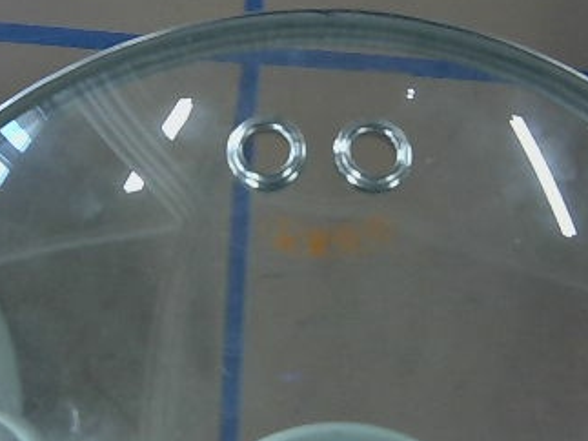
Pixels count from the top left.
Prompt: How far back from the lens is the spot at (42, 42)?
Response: Roughly 447 millimetres from the viewpoint.

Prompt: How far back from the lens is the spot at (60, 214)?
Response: Roughly 219 millimetres from the viewpoint.

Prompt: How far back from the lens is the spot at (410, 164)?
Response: Roughly 226 millimetres from the viewpoint.

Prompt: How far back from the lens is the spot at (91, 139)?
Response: Roughly 211 millimetres from the viewpoint.

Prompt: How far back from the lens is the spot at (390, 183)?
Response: Roughly 232 millimetres from the viewpoint.

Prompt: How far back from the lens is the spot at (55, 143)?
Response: Roughly 208 millimetres from the viewpoint.

